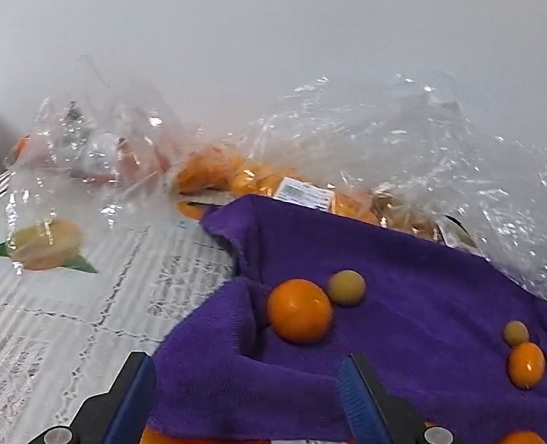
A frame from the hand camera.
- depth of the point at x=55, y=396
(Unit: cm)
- 15.3 centimeters from the camera.
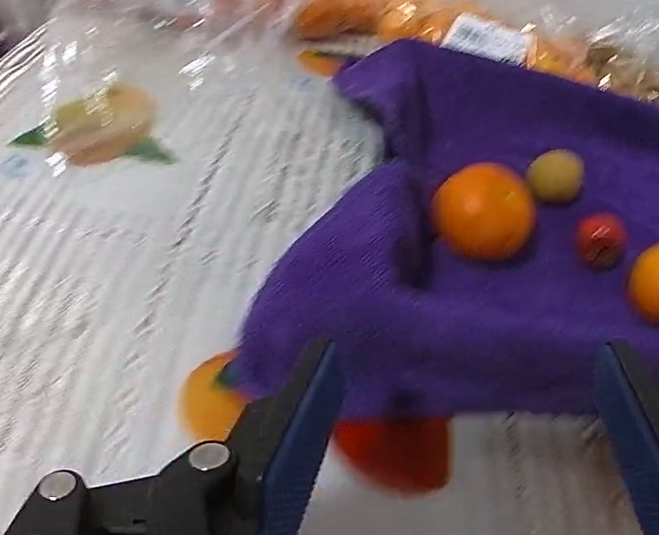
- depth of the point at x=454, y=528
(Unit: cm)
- 14.0 centimeters from the camera.
